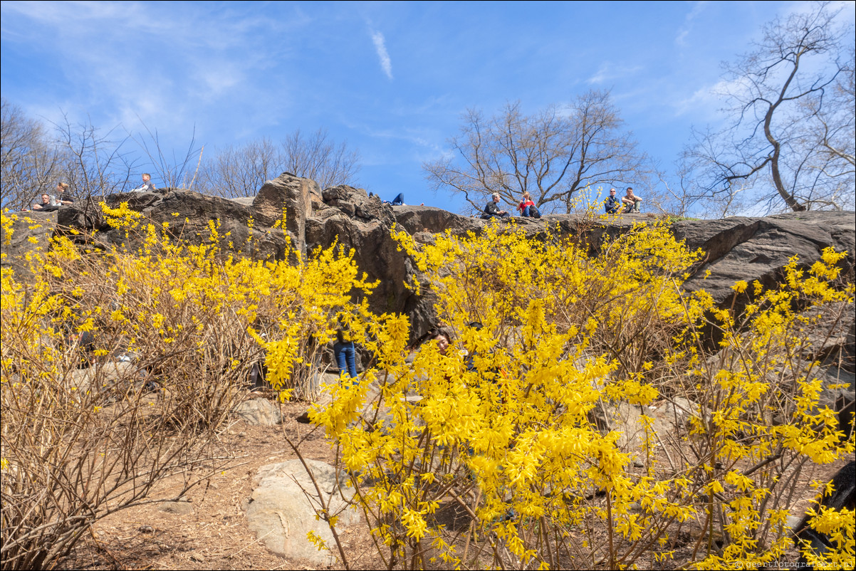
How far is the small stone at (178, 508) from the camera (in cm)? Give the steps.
Edges: (158, 507), (192, 508)
True span ~ 28.4 cm
Apparent span = sqrt((192 - 158)**2 + (508 - 507)**2) = 34 px
Focal length ~ 460 px
Distance from the camera = focal length * true span / apparent span = 460 * 28.4 / 34 = 384.2 cm
